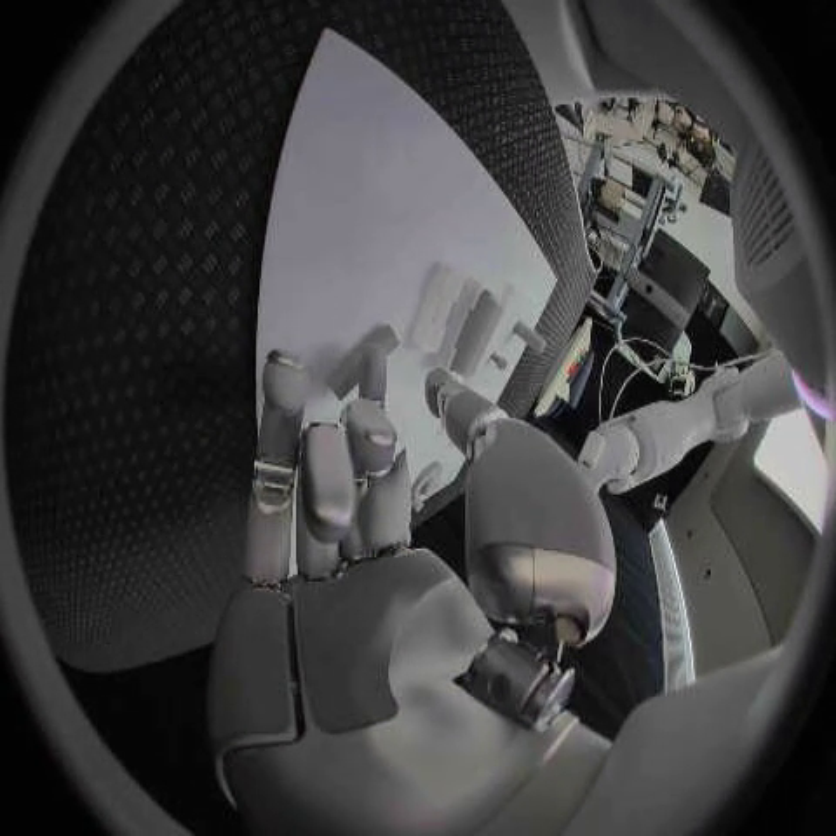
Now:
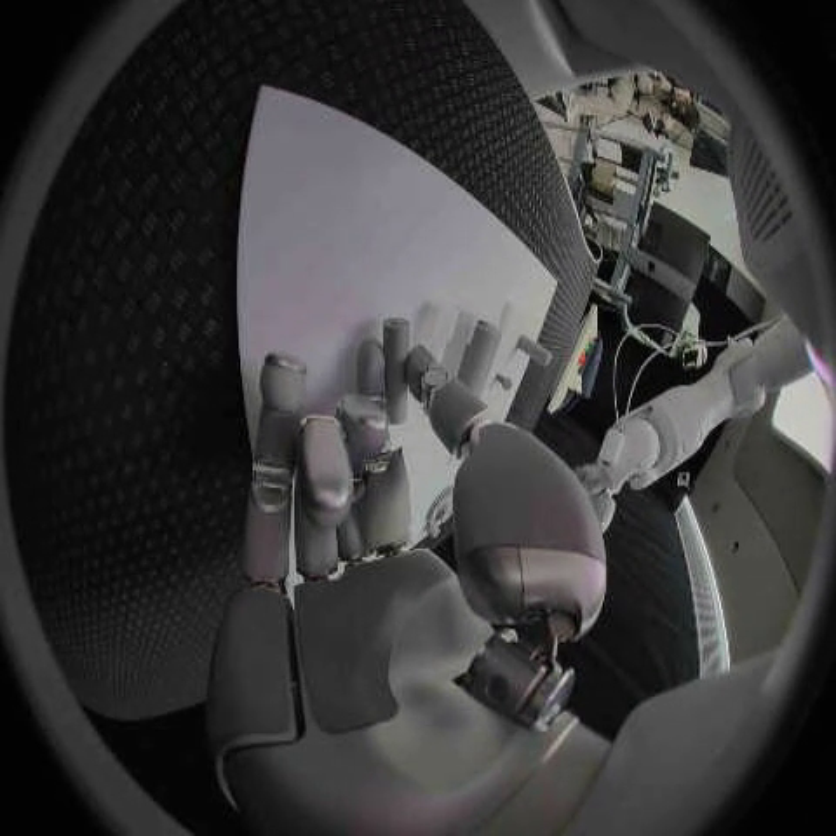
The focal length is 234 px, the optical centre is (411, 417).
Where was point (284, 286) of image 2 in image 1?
[314, 212]
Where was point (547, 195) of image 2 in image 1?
[557, 193]
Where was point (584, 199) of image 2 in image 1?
[591, 213]
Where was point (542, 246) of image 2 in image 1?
[547, 241]
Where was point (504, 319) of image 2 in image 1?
[505, 299]
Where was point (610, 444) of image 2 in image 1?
[591, 446]
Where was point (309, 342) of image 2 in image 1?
[328, 271]
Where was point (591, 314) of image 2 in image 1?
[585, 327]
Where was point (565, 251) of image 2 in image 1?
[567, 251]
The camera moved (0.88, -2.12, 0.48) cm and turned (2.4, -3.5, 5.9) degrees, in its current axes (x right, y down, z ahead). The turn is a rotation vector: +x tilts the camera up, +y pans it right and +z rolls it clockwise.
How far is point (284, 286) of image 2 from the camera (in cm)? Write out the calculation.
Match in image 1: (314, 212)
Lens distortion: too large to triangulate
Estimated depth ≈ 8.7 cm
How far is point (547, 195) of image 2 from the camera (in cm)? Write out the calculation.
Match in image 1: (557, 193)
Lens distortion: too large to triangulate
Estimated depth ≈ 18.4 cm
